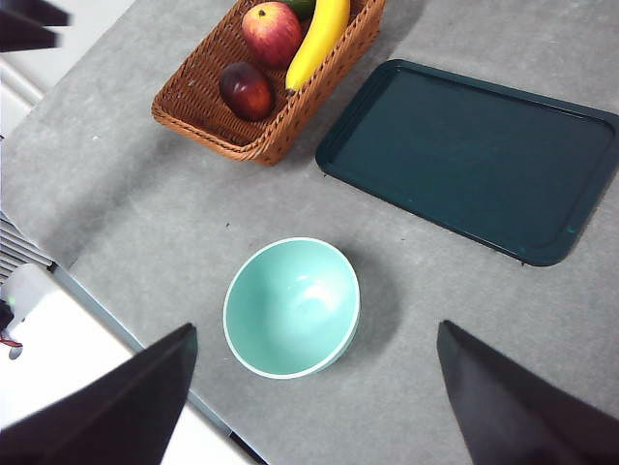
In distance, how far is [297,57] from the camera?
49.4 centimetres

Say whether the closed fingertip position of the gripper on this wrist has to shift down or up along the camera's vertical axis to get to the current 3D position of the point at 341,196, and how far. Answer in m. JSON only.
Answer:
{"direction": "up", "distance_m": 0.066}

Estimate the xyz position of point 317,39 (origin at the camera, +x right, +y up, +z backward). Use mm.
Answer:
(0, 216, -493)

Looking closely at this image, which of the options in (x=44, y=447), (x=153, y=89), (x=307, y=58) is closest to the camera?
(x=44, y=447)

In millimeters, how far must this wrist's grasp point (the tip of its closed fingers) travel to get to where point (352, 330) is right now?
220

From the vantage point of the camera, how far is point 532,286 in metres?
0.355

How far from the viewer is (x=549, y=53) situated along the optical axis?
0.446m

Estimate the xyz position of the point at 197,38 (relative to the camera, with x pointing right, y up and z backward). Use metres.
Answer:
(-0.179, 0.289, -0.658)

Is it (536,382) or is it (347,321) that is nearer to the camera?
(536,382)

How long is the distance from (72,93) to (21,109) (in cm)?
77.9

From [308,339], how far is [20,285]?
1.292 ft

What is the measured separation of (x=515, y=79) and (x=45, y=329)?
1.896 ft

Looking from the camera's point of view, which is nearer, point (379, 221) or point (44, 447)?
point (44, 447)

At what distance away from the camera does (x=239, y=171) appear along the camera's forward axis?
1.686 ft

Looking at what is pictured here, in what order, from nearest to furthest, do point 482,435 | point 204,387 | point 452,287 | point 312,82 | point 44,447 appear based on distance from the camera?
1. point 44,447
2. point 482,435
3. point 452,287
4. point 204,387
5. point 312,82

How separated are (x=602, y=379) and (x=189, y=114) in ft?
1.646

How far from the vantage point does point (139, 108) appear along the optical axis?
0.627 m

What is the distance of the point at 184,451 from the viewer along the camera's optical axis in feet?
1.270

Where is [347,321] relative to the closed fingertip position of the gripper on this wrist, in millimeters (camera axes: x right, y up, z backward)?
(25, -48, -252)

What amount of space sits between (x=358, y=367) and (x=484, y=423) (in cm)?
28.6

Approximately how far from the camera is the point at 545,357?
33.0cm

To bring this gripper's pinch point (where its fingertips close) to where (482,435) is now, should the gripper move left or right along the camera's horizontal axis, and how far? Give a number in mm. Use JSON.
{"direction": "right", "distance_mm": 35}

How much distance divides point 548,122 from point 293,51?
290mm

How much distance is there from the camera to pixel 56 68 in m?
1.279

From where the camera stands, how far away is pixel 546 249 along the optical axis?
0.358m

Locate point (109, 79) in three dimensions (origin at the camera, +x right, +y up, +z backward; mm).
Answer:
(-323, 235, -683)
